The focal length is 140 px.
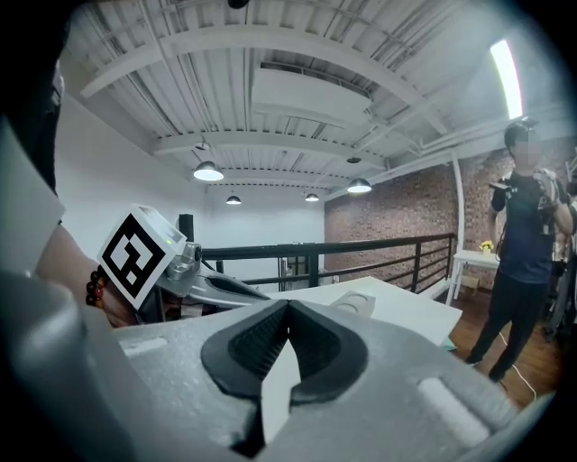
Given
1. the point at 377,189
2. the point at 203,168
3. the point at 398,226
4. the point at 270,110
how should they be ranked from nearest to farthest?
the point at 270,110 < the point at 203,168 < the point at 398,226 < the point at 377,189

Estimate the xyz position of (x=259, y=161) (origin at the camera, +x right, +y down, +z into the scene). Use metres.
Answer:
(-0.883, -2.056, 3.605)

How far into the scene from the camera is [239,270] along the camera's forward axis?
5332mm

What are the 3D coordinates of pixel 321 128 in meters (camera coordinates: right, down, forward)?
(0.604, -2.014, 2.206)

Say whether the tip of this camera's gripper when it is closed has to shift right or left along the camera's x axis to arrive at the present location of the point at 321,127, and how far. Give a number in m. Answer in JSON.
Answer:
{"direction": "right", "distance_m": 0.604}

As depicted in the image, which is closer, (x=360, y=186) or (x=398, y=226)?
(x=360, y=186)

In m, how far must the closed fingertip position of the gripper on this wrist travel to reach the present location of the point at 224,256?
0.79

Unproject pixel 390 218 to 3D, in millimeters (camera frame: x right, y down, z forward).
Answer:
(2747, -400, 3212)

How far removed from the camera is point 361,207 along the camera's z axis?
4336 millimetres

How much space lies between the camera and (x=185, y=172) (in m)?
3.31

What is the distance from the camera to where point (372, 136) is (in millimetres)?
2244

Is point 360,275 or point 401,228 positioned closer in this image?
point 401,228

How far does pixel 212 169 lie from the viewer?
1835mm

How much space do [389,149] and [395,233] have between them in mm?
2156

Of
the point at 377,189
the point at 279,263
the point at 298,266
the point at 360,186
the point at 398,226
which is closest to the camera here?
the point at 360,186

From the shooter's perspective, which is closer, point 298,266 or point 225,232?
point 225,232

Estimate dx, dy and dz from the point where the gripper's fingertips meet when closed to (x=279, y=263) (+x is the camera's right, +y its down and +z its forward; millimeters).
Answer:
(-504, 1334, 6181)

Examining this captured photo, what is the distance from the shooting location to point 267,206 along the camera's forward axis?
5.78 meters

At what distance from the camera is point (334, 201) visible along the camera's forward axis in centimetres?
613.6

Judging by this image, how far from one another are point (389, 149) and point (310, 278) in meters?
3.79

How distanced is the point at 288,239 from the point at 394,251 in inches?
162.94

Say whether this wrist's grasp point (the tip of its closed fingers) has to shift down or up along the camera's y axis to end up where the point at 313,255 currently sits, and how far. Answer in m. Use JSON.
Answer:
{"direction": "down", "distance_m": 0.100}

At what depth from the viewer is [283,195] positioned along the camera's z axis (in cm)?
590.4

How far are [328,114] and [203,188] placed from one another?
203.14 inches

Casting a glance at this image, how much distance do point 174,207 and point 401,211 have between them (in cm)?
593.5

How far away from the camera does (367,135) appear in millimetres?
2255

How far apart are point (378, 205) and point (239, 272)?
18.404ft
